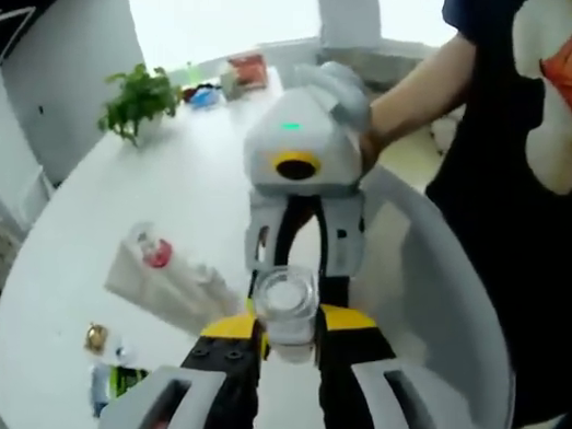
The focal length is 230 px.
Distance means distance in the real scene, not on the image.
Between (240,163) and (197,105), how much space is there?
2.248 feet

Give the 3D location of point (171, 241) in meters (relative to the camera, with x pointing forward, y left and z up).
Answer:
(0.447, 0.241, -0.059)

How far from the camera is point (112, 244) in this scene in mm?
454

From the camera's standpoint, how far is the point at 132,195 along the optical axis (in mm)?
585

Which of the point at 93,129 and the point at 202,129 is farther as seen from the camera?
the point at 93,129

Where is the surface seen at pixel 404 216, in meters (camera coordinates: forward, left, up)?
(0.269, -0.150, -0.004)

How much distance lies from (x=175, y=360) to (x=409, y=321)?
0.35m

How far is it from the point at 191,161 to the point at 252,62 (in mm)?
864

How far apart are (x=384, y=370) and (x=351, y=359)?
0.042 feet

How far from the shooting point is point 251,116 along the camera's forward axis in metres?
0.85

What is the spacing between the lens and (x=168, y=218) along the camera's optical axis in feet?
1.64

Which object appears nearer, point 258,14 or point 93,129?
point 258,14

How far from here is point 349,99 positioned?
119mm

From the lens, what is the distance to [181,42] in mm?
1606

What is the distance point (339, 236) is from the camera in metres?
0.17

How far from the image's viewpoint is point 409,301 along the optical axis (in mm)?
289

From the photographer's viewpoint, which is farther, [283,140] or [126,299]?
[126,299]

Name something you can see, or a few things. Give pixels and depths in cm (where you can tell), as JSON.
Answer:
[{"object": "clear cap", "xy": [286, 302]}, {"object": "potted plant", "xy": [139, 100], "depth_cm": 67.4}, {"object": "tube", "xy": [209, 275], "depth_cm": 27.7}]
